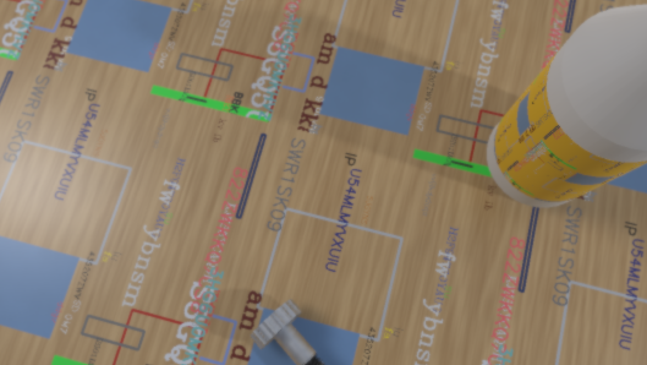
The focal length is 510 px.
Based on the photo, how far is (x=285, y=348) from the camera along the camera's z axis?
261 mm

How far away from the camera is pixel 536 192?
271mm

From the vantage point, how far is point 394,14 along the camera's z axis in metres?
0.328

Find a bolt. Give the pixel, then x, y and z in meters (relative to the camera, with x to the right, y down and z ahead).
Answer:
[301, 352], at (-0.011, 0.086, 0.258)

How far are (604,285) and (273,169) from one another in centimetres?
19.8

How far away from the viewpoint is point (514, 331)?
27.7cm

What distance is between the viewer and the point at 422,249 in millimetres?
290

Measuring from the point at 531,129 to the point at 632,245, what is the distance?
4.42 inches

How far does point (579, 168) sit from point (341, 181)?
0.417ft

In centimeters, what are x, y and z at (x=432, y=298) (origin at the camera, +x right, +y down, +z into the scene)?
(6.0, 6.4, 28.3)

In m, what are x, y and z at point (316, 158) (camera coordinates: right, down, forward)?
(-0.004, -0.014, 0.305)

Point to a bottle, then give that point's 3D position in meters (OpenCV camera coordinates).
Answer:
(614, 97), at (0.105, -0.031, 0.186)

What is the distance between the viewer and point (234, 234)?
0.967 ft

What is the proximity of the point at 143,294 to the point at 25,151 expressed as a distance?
0.115 metres

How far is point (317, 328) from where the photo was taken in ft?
0.919

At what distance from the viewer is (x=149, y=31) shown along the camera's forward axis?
0.329 meters
